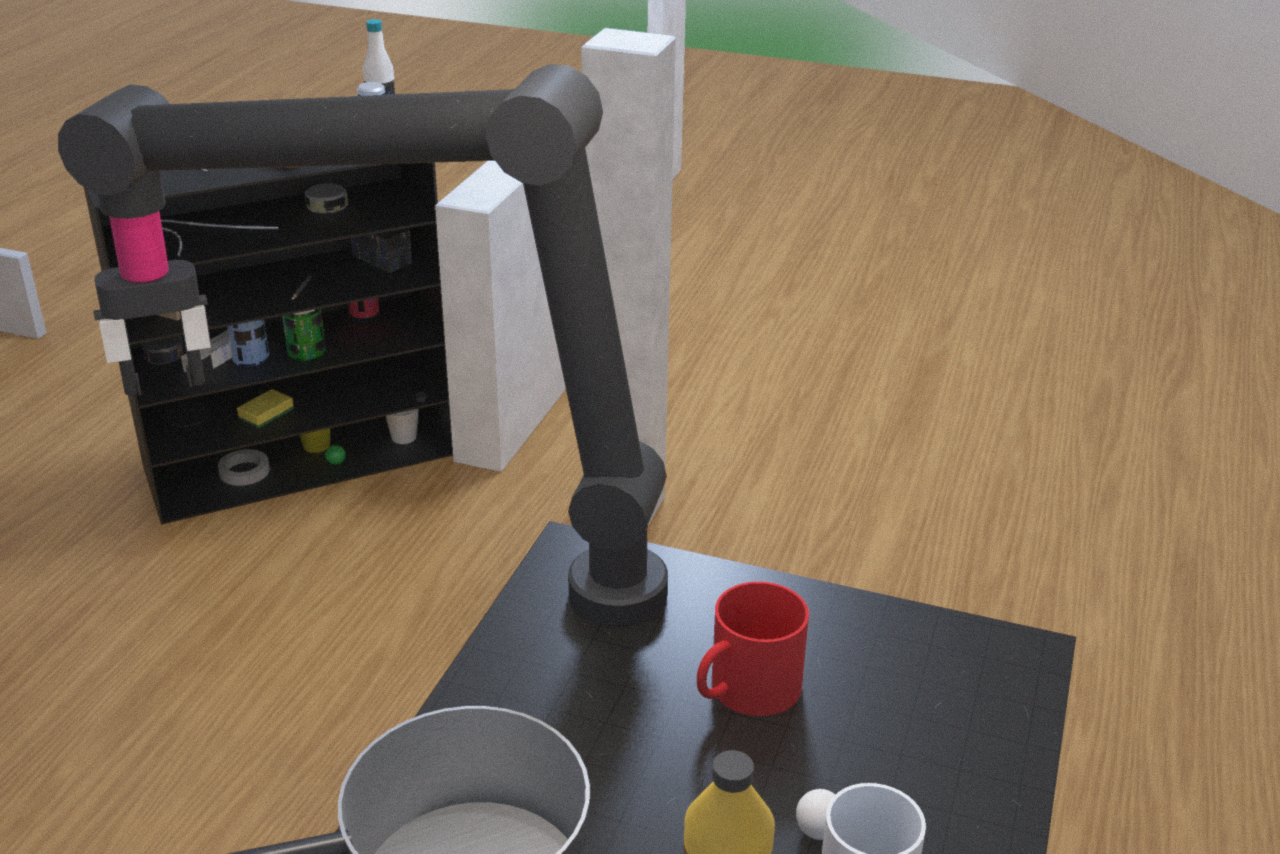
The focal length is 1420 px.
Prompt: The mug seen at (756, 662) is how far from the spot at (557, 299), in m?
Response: approx. 0.39m

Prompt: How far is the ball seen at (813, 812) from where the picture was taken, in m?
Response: approx. 1.22m

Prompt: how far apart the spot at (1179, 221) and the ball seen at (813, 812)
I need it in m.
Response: approx. 3.62m

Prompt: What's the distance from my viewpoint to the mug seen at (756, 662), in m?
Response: approx. 1.34m

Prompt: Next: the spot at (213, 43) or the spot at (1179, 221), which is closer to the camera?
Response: the spot at (1179, 221)

